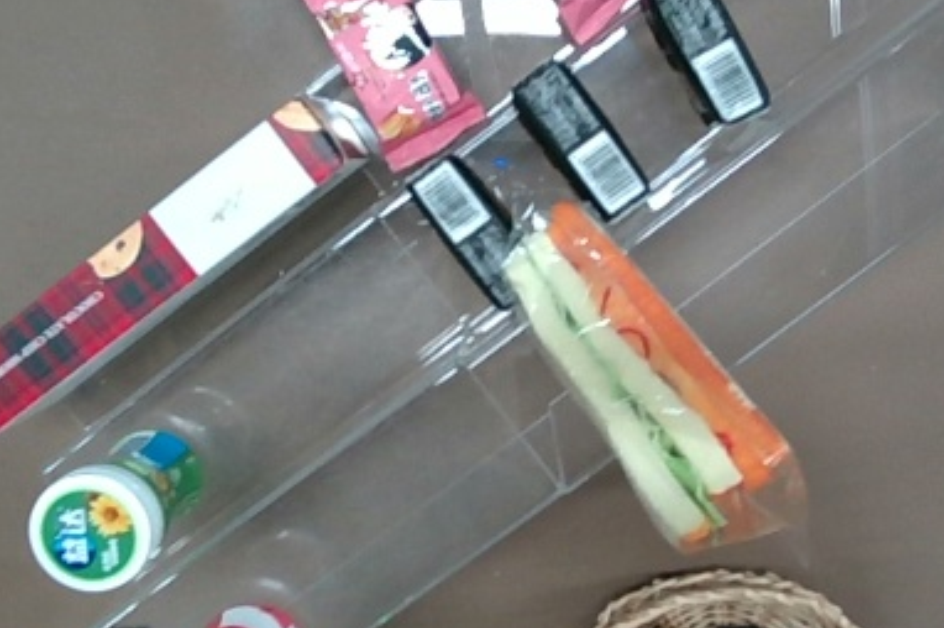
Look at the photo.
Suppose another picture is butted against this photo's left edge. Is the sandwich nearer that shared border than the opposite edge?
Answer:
no
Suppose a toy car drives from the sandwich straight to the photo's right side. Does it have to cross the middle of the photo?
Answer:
no
